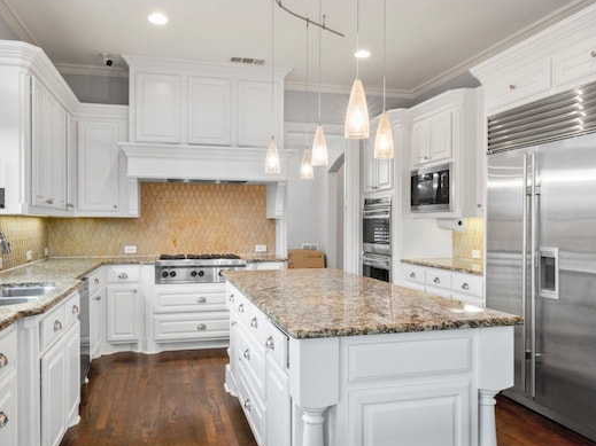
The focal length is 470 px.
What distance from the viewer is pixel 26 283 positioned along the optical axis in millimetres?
2732

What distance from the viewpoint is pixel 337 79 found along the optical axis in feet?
16.2

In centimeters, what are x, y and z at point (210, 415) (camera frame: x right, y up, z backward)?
(-56, -123, -294)

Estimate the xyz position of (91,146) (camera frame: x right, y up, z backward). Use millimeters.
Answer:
(-1954, 727, -4338)

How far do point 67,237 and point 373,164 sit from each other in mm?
3231

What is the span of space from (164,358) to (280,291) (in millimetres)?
2299

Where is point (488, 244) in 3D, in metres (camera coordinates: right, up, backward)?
(1.36, -0.16, -3.42)

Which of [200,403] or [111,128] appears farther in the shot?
[111,128]

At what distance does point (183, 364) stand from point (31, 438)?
205 cm

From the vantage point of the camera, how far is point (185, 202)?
4943 mm

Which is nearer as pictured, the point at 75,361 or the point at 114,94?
the point at 75,361

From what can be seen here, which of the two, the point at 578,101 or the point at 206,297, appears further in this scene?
the point at 206,297

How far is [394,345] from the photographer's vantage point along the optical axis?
1725mm

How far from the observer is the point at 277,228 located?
16.7 feet

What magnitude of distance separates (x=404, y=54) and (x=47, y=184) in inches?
126

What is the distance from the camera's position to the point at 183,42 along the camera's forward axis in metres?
4.00

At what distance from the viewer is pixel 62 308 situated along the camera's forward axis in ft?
8.06

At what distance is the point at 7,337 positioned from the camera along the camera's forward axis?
5.79 feet

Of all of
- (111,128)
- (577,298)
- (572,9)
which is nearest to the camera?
(577,298)

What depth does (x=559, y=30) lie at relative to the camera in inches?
112

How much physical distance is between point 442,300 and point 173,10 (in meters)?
2.75

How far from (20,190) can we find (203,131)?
1950mm

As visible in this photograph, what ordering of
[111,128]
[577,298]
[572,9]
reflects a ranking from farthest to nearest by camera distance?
[111,128] → [572,9] → [577,298]
